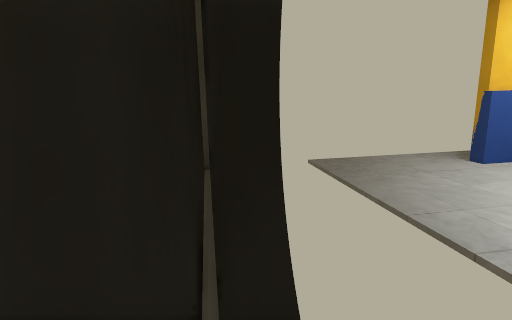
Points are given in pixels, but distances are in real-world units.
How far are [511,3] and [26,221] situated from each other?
5.147 meters

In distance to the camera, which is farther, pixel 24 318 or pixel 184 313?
pixel 184 313

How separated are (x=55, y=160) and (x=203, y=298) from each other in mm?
1418

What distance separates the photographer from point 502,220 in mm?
2162

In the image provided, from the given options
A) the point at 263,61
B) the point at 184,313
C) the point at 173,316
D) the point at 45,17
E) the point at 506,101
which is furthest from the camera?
the point at 506,101

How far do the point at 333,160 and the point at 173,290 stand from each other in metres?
4.159

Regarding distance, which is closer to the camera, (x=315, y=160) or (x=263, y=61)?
(x=263, y=61)

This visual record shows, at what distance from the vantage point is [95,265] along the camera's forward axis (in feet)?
0.541

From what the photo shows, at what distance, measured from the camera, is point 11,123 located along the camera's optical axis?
0.101 meters

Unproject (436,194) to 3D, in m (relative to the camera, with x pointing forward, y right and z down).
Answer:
(2.770, 1.682, 0.321)

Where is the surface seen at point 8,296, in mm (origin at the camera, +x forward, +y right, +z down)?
(94, -79, 43)

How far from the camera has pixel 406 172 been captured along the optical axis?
3607mm

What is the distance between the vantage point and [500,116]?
385.5 cm

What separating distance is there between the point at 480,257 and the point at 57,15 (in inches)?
84.65

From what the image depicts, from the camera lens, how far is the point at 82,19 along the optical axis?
6.52 inches

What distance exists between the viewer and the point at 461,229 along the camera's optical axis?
2032mm

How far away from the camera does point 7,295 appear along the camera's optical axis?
0.094 metres

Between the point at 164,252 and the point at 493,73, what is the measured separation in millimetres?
4772

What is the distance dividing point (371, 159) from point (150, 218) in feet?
14.735

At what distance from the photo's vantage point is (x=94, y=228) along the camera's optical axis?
166mm

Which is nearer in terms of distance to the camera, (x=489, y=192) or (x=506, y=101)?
(x=489, y=192)

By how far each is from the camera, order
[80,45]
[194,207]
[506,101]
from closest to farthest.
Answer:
[80,45]
[194,207]
[506,101]

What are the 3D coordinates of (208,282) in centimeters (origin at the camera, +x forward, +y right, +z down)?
(150.4, -24.0, 62.0)
